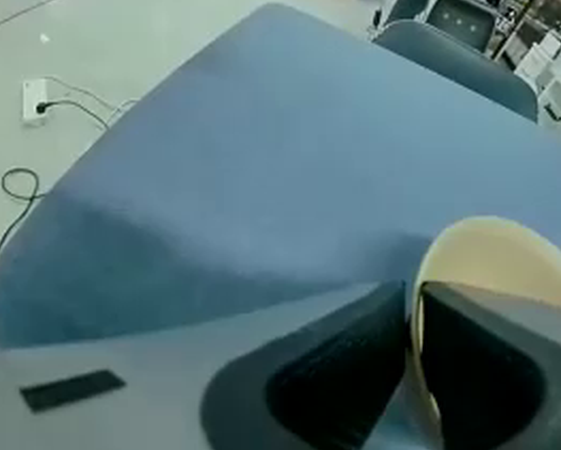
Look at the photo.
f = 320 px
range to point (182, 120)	21.1 cm
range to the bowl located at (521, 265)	12.3 cm
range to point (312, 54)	29.6 cm
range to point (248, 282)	16.6 cm
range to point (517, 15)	145.8 cm
